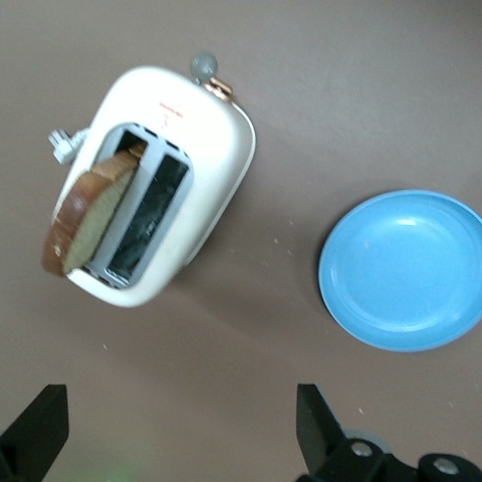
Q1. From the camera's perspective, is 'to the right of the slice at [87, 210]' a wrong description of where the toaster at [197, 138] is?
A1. No

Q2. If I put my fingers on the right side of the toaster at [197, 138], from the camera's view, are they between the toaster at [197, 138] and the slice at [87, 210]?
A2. No

